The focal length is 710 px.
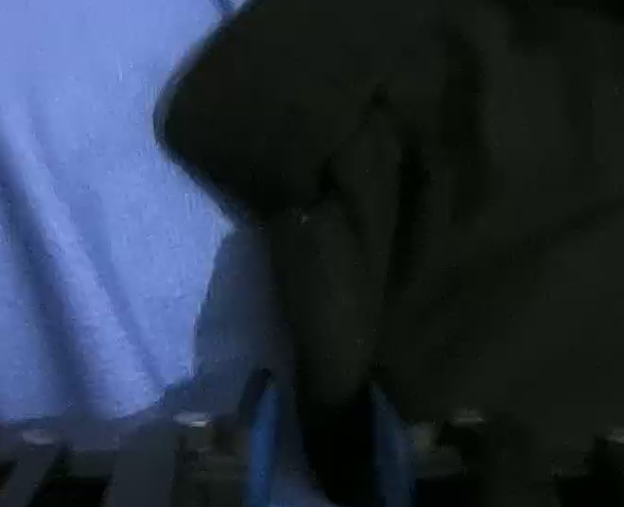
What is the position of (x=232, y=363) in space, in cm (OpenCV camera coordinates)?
(-2.1, 2.8, 17.8)

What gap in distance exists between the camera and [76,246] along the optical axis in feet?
0.532

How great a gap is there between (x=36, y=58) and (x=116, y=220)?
2.03 inches

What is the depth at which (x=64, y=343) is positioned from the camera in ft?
0.526

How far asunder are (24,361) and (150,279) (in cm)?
3.8

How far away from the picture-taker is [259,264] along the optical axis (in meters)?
0.190

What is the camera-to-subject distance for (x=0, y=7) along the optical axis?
0.575 ft

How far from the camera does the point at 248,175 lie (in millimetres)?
182

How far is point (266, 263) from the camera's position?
19.1 cm

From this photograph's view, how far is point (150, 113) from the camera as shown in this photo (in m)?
0.188

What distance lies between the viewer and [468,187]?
198 millimetres

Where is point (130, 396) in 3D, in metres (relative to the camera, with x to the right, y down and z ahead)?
(-0.043, 0.035, 0.162)

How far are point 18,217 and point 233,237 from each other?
0.058 metres

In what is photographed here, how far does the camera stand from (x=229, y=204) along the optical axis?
0.190 metres

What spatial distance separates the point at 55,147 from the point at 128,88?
0.097 feet

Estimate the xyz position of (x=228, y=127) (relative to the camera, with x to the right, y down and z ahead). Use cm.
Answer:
(-2.2, -3.3, 18.1)

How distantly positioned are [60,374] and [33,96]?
0.235 ft

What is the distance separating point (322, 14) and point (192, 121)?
0.046 m
